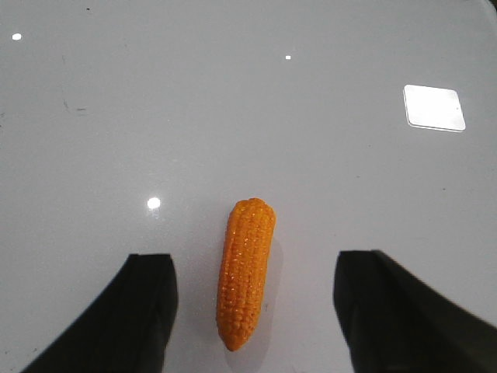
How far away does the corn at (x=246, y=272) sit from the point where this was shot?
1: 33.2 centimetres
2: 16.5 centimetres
1: 33.2 centimetres

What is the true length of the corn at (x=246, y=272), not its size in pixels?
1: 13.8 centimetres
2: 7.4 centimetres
1: 13.8 centimetres

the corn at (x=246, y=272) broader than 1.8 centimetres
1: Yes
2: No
1: Yes

